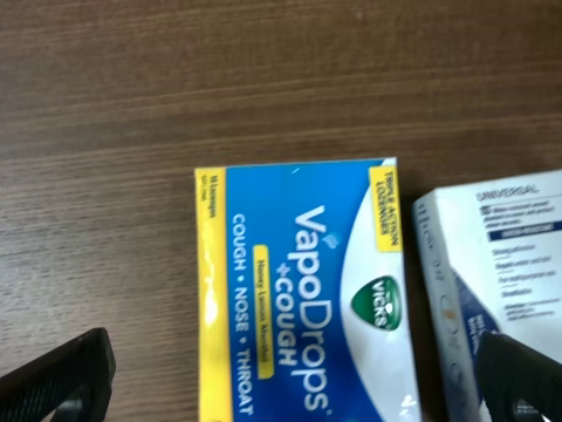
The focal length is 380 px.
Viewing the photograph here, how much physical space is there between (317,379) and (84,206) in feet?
0.420

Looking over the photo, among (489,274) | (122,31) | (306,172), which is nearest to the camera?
(489,274)

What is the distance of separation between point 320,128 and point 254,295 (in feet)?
0.287

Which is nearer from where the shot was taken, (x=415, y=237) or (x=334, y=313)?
(x=334, y=313)

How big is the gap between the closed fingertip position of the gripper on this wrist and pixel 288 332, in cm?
4.3

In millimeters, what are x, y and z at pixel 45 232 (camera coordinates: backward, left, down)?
(-178, 106, 10)

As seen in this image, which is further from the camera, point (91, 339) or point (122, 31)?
point (122, 31)

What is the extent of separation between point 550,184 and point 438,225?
0.139 feet

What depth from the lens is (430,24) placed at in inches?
7.51

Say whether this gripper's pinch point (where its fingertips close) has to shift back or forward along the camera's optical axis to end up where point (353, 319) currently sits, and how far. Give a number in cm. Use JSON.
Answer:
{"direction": "forward", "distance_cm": 4.2}

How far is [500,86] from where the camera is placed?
0.184 meters

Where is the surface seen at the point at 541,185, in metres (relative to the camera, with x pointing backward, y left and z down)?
(-0.130, -0.094, -0.009)

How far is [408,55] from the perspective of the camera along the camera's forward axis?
18.8cm

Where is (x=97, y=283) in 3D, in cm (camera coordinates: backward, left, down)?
(-17.3, 8.1, 3.2)

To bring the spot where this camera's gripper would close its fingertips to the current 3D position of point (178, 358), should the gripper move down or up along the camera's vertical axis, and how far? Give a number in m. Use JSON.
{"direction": "down", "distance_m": 0.029}

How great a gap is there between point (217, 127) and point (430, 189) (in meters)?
0.106

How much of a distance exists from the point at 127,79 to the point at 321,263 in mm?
133

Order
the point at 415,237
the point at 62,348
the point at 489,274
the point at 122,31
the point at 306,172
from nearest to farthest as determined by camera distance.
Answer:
1. the point at 62,348
2. the point at 489,274
3. the point at 306,172
4. the point at 415,237
5. the point at 122,31

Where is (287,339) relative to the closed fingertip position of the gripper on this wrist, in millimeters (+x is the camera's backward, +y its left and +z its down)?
(-42, 3, 12)

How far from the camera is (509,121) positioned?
0.180 m

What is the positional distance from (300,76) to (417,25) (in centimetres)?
6.8

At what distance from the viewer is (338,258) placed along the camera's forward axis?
140 millimetres

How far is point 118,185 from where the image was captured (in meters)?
0.181

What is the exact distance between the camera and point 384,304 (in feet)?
0.448

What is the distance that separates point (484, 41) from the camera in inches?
7.41

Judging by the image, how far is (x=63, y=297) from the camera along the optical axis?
17.2 cm

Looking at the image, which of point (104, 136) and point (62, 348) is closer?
point (62, 348)
